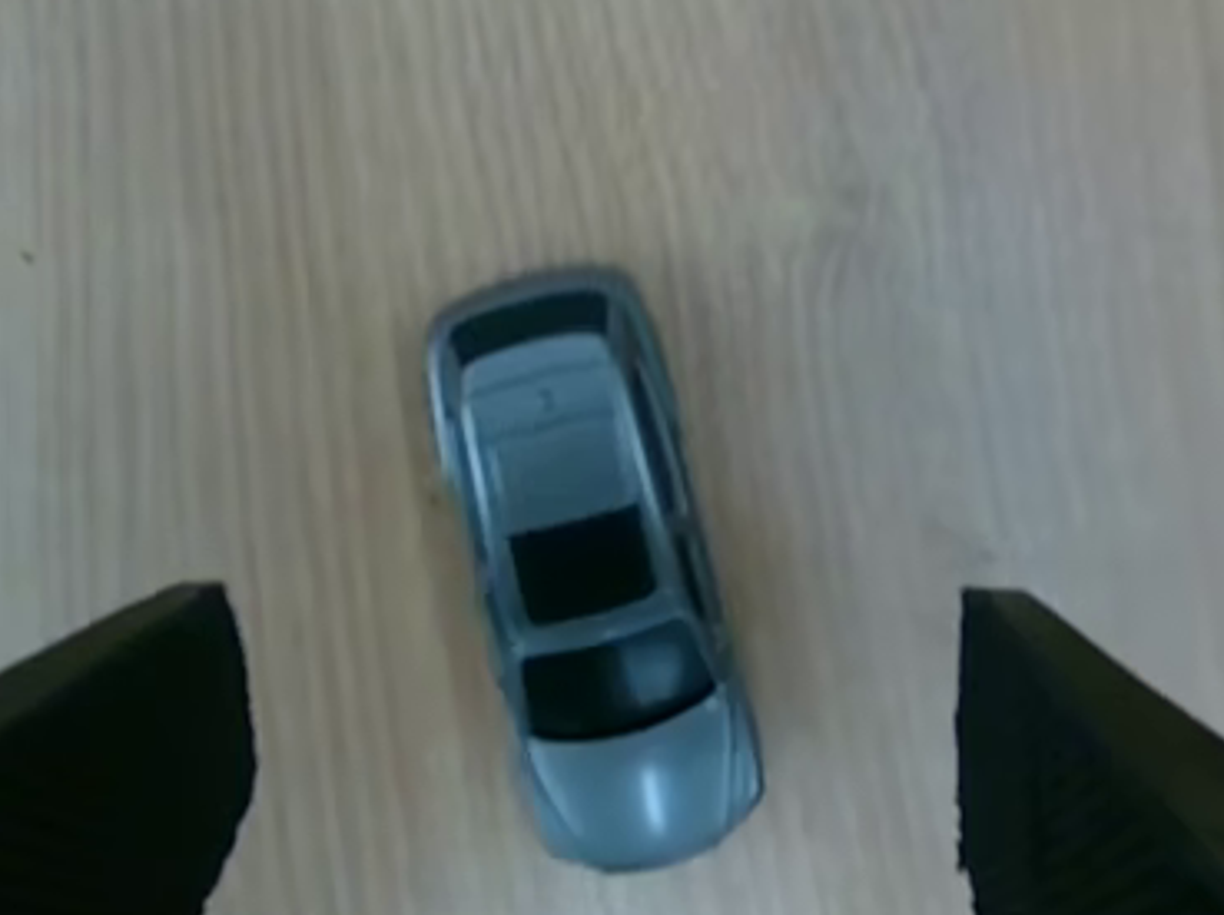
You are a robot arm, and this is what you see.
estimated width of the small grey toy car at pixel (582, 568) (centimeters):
2.4
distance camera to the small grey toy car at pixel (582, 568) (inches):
5.3
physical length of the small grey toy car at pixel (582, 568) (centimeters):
6.6
